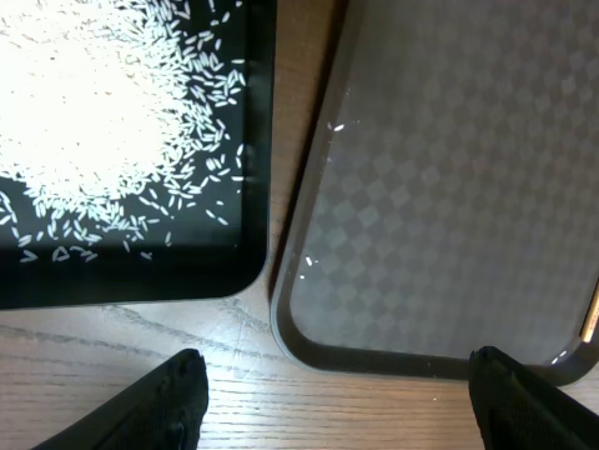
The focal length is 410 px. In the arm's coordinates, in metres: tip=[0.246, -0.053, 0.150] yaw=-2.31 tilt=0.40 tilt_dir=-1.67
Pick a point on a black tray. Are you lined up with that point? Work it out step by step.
Black tray: pixel (411, 288)
Spot straight below the gripper: (249, 230)
Offset right in the picture ≈ 0.114 m
Offset up in the picture ≈ -0.052 m
Picture right, in the arm's axes = (cos(yaw), sin(yaw)) = (cos(-2.31), sin(-2.31)) = (-0.674, -0.739)
Picture up, in the arm's axes = (-sin(yaw), cos(yaw)) = (0.739, -0.674)
Move = offset right * picture right + offset up * picture up = 0.114 * (-0.674, -0.739) + (-0.052) * (0.739, -0.674) = (-0.115, -0.049) m
Target = tip + move = (0.246, -0.053) + (-0.115, -0.049) = (0.131, -0.102) m
Distance to move = sqrt((-0.115)^2 + (-0.049)^2) = 0.125 m
Lined up (within 0.02 m)? 0.125 >= 0.02, so no
